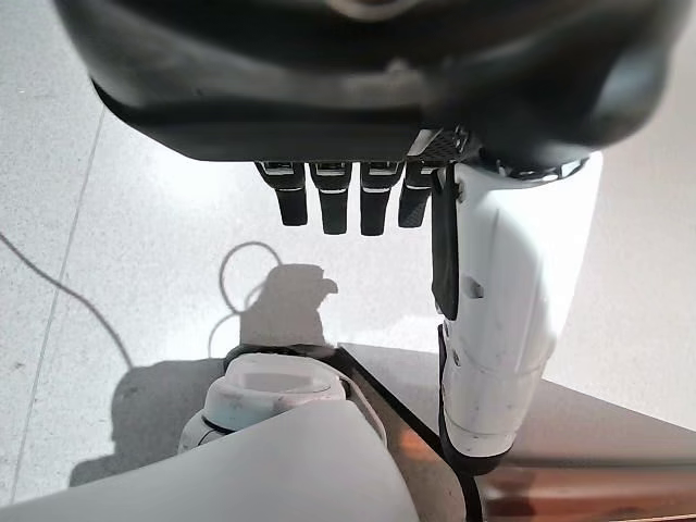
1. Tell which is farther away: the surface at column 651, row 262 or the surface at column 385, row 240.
surface at column 651, row 262
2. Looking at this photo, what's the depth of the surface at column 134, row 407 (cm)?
45.6
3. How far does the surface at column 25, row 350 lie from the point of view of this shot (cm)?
44.4
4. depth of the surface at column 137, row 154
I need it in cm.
54.1
